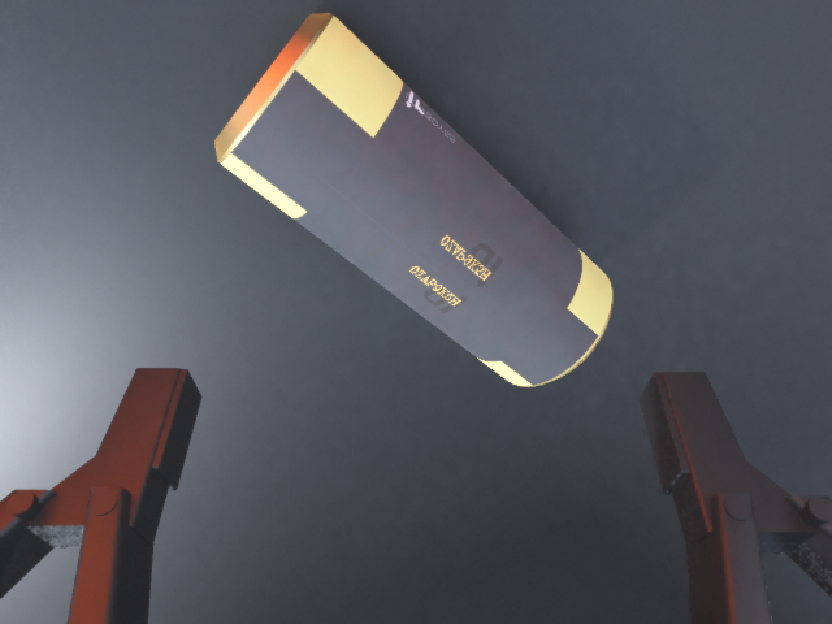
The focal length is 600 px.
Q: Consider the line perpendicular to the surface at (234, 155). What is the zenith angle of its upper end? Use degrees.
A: 38°.
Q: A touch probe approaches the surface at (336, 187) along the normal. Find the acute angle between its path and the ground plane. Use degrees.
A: 83°.
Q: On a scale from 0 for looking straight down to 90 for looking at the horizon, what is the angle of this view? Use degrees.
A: 31°.
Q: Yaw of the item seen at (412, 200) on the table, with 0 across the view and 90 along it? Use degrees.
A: 43°.
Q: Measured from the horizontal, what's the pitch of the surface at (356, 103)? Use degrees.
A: 38°.
